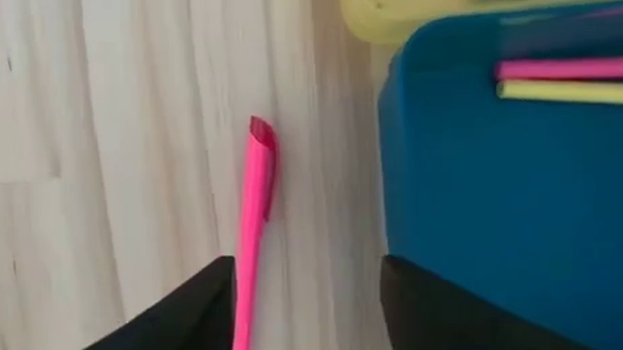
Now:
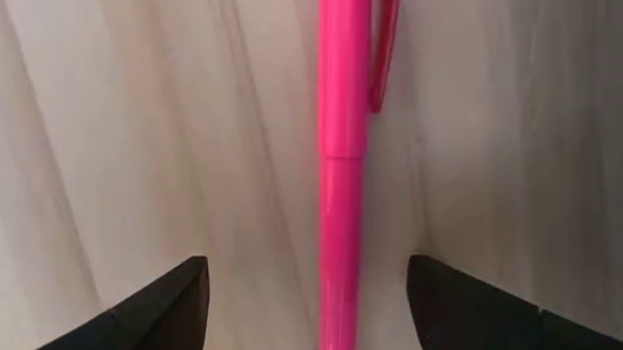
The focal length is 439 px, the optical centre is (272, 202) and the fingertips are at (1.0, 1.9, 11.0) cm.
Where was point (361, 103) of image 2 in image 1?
[260, 220]
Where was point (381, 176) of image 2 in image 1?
[269, 250]
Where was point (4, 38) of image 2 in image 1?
[94, 168]
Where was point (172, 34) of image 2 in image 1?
[178, 177]
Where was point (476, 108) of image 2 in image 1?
[310, 228]
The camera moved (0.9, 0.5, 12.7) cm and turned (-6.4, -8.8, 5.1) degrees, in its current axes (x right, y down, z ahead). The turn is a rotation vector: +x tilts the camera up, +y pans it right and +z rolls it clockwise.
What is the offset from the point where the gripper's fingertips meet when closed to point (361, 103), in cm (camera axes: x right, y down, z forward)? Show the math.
In image 1: (260, 220)
Lens distortion: small
With the camera's turn undone = (260, 220) rotated by (6.4, 8.8, -5.1) degrees = (327, 169)
Shift in y = 169 − 103 = 66 px
Pixels from centre = 169 − 202 = -33 px
Depth = (focal length × move down − pixels from centre × move ahead) / shift = (439 × 0.5 − (-33) × 12.7) / 66 = (219.5 − (-419.1)) / 66 = 638.6 / 66 = 9.7 cm
Right of the camera = (x − centre x) × depth / focal length = (361 − 272) × 9.7 / 439 = 2.0 cm
Down from the camera = (y − centre y) × depth / focal length = (103 − 202) × 9.7 / 439 = -2.2 cm
Offset = (right, down, depth) − fingertips = (2.0, -2.2, 9.7) − (1.0, 1.9, 11.0) = (1.0, -4.1, -1.3) cm
Between the fingers? no
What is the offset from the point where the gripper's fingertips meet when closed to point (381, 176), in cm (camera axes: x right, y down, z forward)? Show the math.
In image 1: (269, 250)
Lens distortion: small
With the camera's turn undone = (269, 250) rotated by (6.4, 8.8, -5.1) degrees = (339, 198)
Shift in x = 339 − 381 = -42 px
Pixels from centre = 339 − 272 = 67 px
Depth = (focal length × move right − pixels from centre × move ahead) / shift = (439 × 0.9 − 67 × 12.7) / (-42) = (395.1 − 850.9) / (-42) = -455.8 / (-42) = 10.9 cm
Right of the camera = (x − centre x) × depth / focal length = (381 − 272) × 10.9 / 439 = 2.7 cm
Down from the camera = (y − centre y) × depth / focal length = (176 − 202) × 10.9 / 439 = -0.6 cm
Offset = (right, down, depth) − fingertips = (2.7, -0.6, 10.9) − (1.0, 1.9, 11.0) = (1.7, -2.5, -0.1) cm
Between the fingers? no
